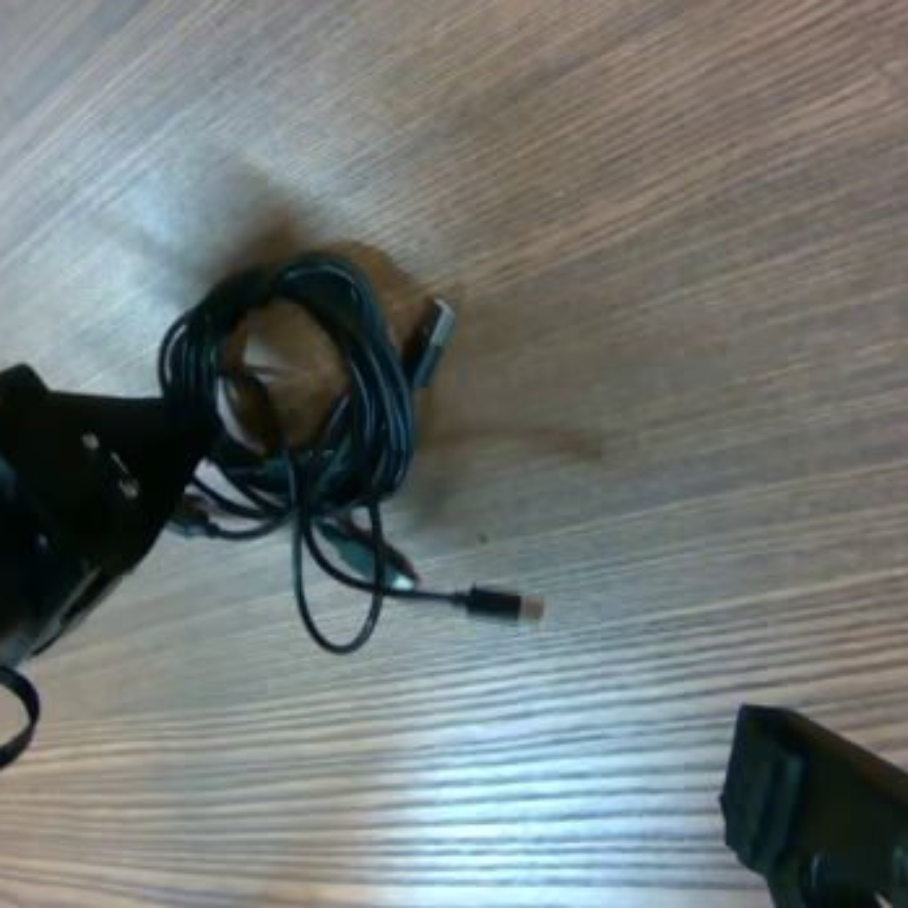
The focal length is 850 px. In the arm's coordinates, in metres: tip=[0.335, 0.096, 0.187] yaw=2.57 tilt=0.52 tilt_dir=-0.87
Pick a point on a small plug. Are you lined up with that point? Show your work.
Small plug: at (487, 604)
Spot straight below the gripper: (653, 397)
Error right in the picture ≈ -0.050 m
Error up in the picture ≈ -0.085 m
Picture right, in the arm's axes = (cos(yaw), sin(yaw)) = (cos(2.57), sin(2.57)) = (-0.841, 0.541)
Picture up, in the arm's axes = (-sin(yaw), cos(yaw)) = (-0.541, -0.841)
Move = error right × picture right + error up × picture up = -0.050 × (-0.841, 0.541) + (-0.085) × (-0.541, -0.841) = (0.088, 0.044) m
New position = tip + move = (0.335, 0.096) + (0.088, 0.044) = (0.423, 0.140) m
Distance to move = √(0.088² + 0.044²) = 0.098 m
Lined up (within 0.02 m)? 0.098 ≥ 0.02, so no
